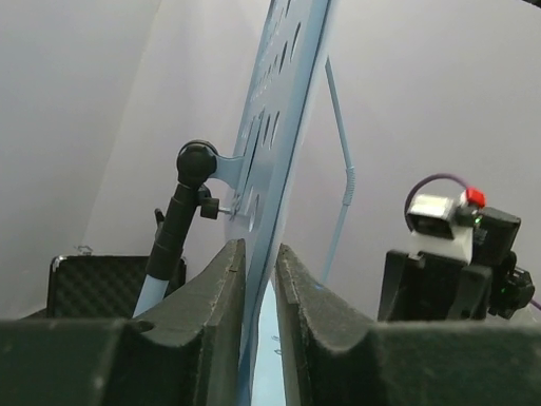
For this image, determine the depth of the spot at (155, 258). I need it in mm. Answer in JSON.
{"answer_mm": 332}
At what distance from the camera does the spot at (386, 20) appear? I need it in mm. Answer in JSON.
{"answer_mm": 801}
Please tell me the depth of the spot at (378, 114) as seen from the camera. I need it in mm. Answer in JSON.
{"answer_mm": 822}
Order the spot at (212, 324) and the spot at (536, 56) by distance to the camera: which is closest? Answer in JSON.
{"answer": "spot at (212, 324)"}
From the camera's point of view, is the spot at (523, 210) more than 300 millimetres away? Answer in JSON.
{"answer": true}
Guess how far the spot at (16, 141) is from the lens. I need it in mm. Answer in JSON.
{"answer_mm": 696}
